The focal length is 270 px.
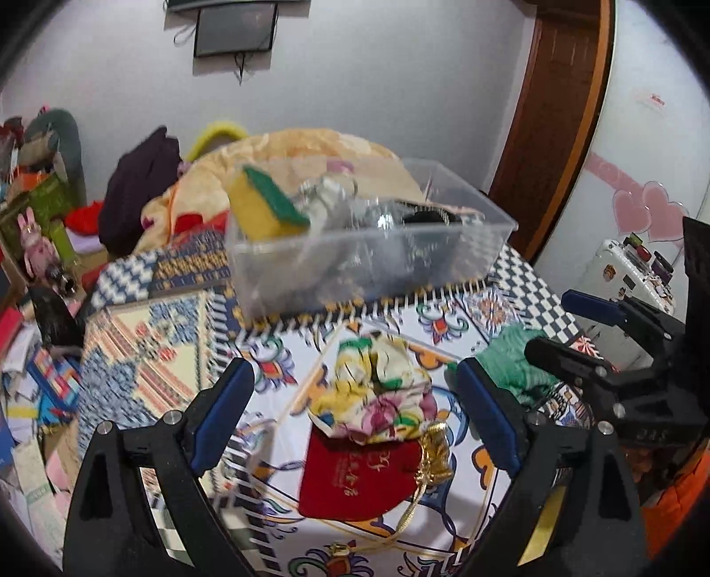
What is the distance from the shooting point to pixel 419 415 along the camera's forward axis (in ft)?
0.42

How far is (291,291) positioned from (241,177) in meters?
0.09

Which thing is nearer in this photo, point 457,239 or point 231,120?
point 457,239

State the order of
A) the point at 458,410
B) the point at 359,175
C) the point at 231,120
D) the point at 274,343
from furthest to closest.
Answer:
the point at 231,120 > the point at 359,175 > the point at 274,343 > the point at 458,410

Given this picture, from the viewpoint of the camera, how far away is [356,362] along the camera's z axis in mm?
159

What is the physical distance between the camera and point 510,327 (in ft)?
0.68

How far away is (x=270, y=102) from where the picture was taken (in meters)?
1.17

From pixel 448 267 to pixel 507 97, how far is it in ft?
7.77

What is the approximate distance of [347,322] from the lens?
216 millimetres

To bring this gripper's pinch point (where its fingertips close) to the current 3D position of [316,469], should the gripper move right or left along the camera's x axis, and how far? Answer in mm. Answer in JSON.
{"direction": "left", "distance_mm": 22}

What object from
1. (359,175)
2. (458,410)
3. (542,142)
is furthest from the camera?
(542,142)

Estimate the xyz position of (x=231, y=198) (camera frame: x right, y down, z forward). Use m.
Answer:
(-0.088, -0.063, 0.172)

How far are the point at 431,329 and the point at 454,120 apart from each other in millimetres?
2006

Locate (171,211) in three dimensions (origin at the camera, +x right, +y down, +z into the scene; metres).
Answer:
(-0.437, -0.179, 0.521)

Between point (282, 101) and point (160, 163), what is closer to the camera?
point (160, 163)

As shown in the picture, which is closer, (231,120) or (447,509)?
(447,509)

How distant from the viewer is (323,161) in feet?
0.92

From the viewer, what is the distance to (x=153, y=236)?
17.48 inches

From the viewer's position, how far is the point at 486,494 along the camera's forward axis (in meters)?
0.12

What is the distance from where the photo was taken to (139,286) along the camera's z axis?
211mm

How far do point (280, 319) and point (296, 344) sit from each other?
0.088ft

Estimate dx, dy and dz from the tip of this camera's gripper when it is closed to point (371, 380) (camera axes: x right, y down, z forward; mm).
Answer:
(9, 19, 20)

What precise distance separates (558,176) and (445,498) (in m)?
2.17

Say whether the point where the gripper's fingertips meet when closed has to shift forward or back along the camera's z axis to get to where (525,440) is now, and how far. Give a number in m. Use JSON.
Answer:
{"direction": "back", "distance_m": 0.073}

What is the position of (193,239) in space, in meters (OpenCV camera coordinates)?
(-0.245, -0.072, 0.355)

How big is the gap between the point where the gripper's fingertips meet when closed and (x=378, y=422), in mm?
34

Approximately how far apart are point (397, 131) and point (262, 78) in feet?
3.04
